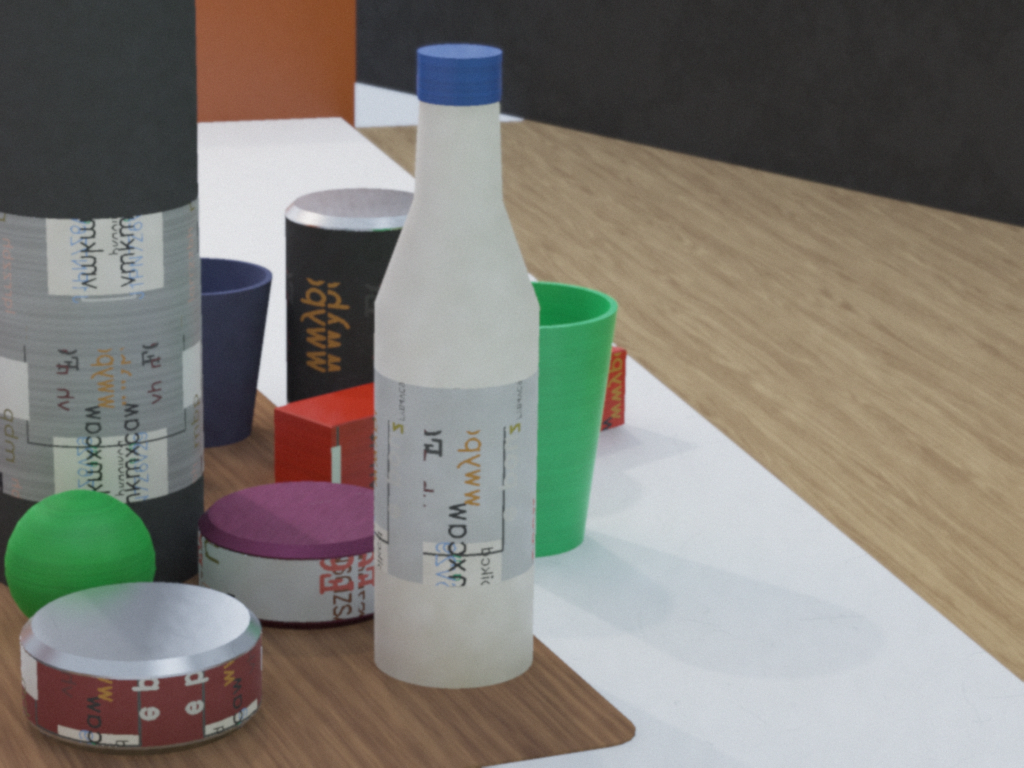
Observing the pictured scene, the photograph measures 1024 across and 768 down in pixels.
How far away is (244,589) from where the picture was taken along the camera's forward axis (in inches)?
41.49

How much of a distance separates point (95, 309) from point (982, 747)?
0.373m

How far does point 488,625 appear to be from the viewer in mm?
1000

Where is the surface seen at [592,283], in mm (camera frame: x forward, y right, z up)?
(4551, 134, 168)

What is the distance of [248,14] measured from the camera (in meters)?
2.034

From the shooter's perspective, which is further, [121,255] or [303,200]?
[303,200]

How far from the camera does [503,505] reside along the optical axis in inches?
38.97

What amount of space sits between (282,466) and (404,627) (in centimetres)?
22.6

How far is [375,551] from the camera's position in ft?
3.324

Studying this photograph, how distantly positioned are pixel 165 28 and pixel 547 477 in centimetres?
24.6

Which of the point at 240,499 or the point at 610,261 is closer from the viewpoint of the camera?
the point at 240,499

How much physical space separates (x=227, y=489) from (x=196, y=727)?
0.287 meters

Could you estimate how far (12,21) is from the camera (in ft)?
3.360

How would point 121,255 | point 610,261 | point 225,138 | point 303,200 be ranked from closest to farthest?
point 121,255, point 303,200, point 225,138, point 610,261

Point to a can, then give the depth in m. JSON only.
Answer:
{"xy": [293, 553], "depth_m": 1.045}

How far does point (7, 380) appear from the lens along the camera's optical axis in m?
1.069

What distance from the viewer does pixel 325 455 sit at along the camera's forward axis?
3.904 ft

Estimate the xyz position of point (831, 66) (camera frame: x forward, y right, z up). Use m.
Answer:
(5.267, 0.617, 0.613)
